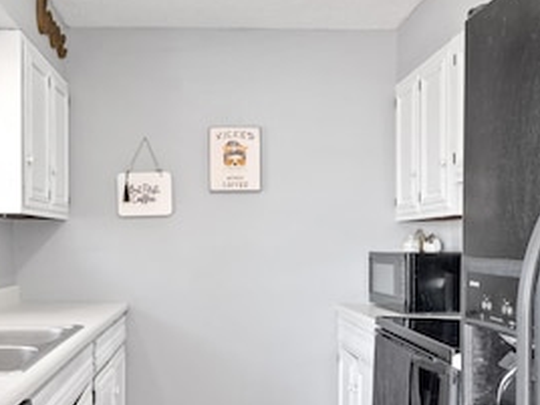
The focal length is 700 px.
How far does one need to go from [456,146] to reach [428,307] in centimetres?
78

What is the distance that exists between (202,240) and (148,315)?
1.75 ft

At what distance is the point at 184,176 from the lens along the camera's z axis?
4.05 m

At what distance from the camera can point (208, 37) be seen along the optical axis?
4.10 m

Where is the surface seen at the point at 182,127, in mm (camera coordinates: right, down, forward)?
(-516, -428, 4061)

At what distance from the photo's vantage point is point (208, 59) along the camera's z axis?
409 centimetres

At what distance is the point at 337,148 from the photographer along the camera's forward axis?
4.15 m

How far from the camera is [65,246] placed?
12.9 ft

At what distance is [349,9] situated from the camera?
385cm

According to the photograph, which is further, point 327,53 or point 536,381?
point 327,53

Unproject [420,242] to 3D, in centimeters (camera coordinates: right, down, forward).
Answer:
(74, 21, 362)

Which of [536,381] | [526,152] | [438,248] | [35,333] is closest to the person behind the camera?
[536,381]

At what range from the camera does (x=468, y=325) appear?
5.04ft

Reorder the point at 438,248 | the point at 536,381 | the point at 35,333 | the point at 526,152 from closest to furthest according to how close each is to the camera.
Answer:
the point at 536,381 < the point at 526,152 < the point at 35,333 < the point at 438,248

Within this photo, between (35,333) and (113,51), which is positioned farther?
(113,51)

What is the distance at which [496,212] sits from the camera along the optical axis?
1423mm

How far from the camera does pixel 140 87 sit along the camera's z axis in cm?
404

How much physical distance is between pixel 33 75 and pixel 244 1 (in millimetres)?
1185

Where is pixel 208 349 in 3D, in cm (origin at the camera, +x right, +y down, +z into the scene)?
(-36, 85, 400)

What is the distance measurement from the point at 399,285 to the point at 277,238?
0.91 metres

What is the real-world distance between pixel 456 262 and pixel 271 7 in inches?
63.7

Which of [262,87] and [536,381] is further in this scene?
[262,87]

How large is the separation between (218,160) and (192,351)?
1114 mm
